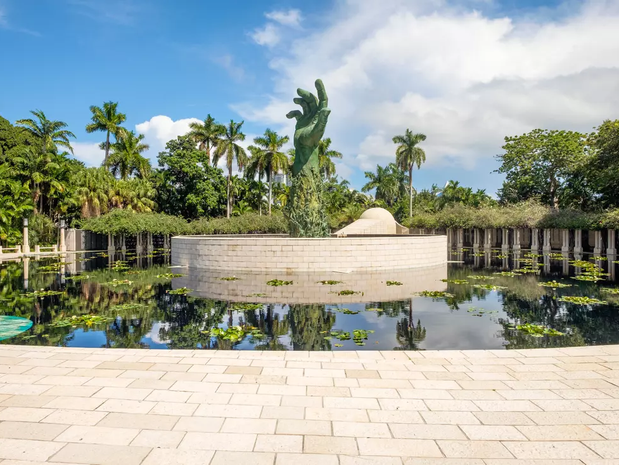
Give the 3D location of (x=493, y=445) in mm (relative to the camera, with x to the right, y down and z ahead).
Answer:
(1654, 1919, 3802)

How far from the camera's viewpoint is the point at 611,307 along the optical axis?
427 inches

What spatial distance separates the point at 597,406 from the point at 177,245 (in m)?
20.4

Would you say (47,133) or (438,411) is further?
(47,133)

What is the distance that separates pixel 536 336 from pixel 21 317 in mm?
11129

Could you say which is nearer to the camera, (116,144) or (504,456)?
(504,456)

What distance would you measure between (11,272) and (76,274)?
3.85 meters

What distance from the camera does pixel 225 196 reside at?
1780 inches

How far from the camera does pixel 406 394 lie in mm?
4925

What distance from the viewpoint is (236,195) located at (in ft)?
157

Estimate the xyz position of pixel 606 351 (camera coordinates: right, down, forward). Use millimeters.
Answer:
(4654, 1862, 6662)

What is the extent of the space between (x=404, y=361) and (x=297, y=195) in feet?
50.7

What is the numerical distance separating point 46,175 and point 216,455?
132 ft

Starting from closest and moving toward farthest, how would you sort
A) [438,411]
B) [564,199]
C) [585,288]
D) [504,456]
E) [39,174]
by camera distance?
1. [504,456]
2. [438,411]
3. [585,288]
4. [39,174]
5. [564,199]

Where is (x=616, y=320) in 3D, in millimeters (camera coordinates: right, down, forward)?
(6728, 1930, 9296)

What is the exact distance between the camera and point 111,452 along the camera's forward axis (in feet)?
11.9

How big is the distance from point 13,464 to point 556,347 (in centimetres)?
743

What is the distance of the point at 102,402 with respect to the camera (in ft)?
15.3

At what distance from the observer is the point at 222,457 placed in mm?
3545

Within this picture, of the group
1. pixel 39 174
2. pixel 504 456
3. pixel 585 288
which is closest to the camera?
pixel 504 456

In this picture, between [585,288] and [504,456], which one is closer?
[504,456]

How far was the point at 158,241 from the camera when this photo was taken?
42799 mm

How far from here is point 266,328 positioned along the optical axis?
28.0ft
